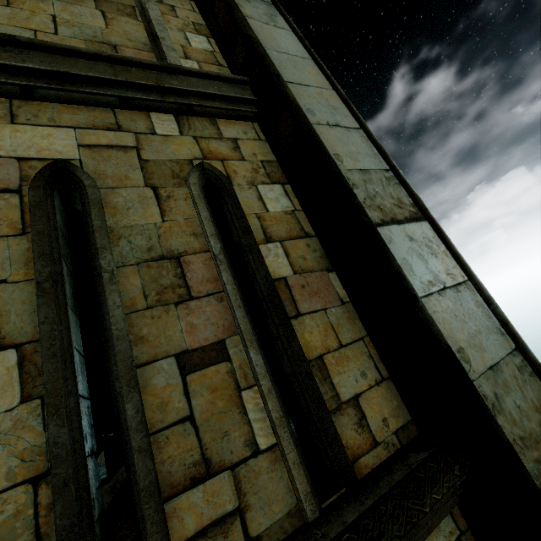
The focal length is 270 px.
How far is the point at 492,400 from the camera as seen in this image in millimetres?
1537

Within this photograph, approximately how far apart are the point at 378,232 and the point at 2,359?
219 cm

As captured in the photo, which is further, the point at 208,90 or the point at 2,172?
the point at 208,90

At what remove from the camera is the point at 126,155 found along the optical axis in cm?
211

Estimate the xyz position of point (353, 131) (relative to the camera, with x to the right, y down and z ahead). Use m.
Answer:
(0.77, -1.29, 2.51)

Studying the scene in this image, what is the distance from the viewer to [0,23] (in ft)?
7.55

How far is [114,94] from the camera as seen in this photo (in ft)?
7.44

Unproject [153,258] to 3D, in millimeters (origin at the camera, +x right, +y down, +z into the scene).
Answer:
(-773, -81, 1787)

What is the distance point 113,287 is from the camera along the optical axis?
1575 mm

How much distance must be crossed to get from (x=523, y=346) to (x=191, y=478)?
2.22m

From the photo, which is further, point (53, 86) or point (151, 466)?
point (53, 86)

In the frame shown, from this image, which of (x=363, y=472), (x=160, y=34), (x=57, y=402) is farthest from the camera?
(x=160, y=34)

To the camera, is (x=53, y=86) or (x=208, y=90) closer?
(x=53, y=86)

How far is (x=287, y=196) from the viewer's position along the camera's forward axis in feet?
8.39

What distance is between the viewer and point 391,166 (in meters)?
2.40

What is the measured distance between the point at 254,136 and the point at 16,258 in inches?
88.7

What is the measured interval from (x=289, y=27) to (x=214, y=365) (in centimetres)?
382

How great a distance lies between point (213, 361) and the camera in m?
1.61

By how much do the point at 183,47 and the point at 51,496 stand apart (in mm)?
4080

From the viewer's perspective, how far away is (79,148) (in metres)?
1.99

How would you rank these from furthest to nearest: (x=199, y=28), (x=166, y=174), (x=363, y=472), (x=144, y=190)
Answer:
(x=199, y=28), (x=166, y=174), (x=144, y=190), (x=363, y=472)

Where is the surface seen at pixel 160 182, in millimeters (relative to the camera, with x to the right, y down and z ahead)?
(-858, -687, 2104)

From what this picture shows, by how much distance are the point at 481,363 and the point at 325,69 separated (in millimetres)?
3055
